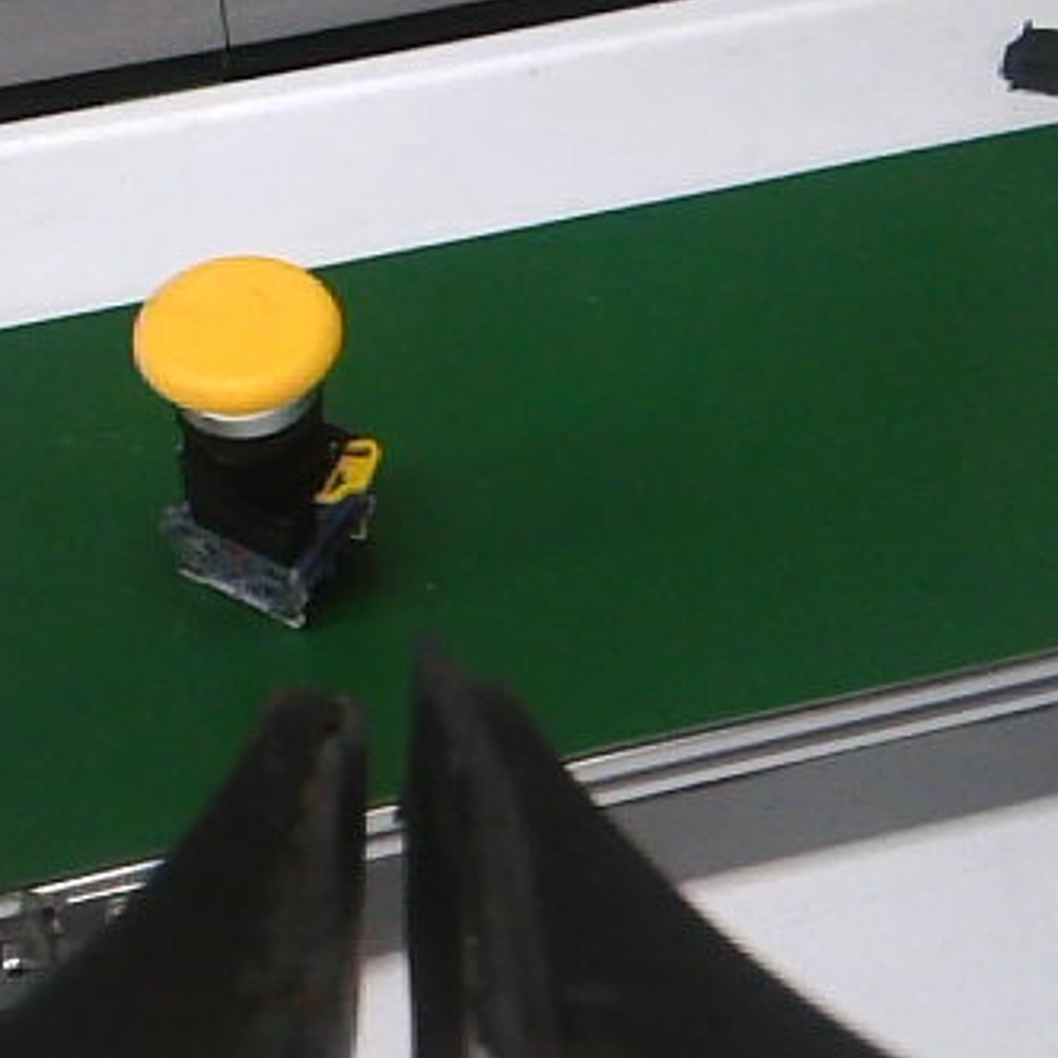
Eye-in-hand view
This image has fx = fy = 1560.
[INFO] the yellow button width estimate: 3.7cm.
